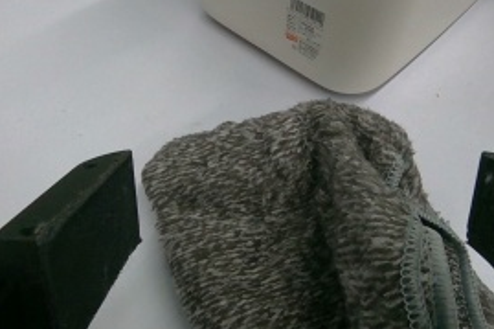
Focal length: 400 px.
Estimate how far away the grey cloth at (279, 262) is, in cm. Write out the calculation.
Actual span ≈ 11.9 cm
Edges: (176, 295), (437, 213)
Span in pixels = √((437 - 176)² + (295 - 213)²) = 274 px
Distance = focal length × actual span / span in pixels = 400 × 11.9 / 274 = 17.4 cm
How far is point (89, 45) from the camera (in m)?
0.299
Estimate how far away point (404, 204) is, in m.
0.127
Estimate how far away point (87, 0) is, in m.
0.334
